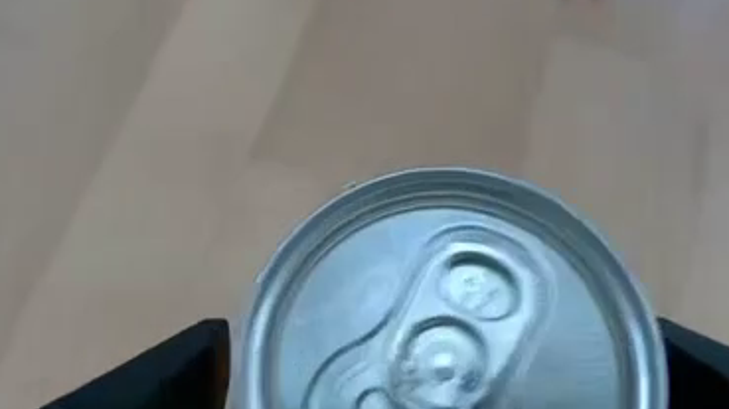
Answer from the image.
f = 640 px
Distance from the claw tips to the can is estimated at 2 cm.
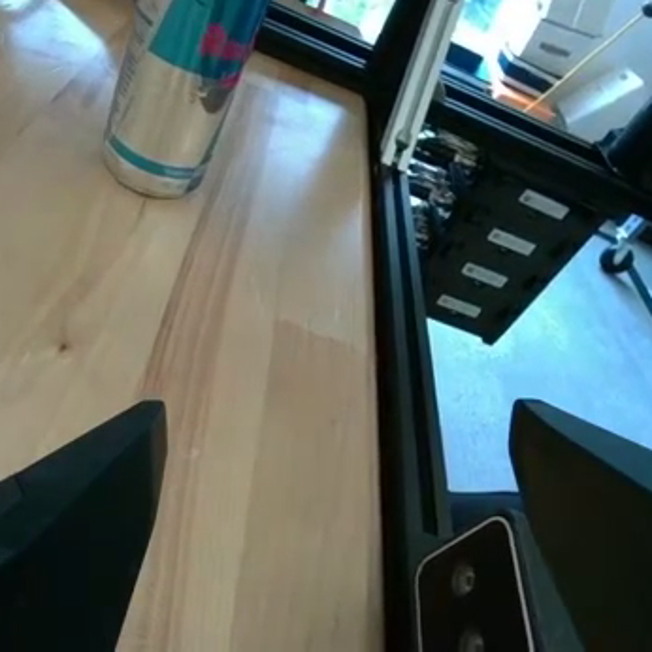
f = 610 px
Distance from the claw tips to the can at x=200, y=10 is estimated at 20 cm.
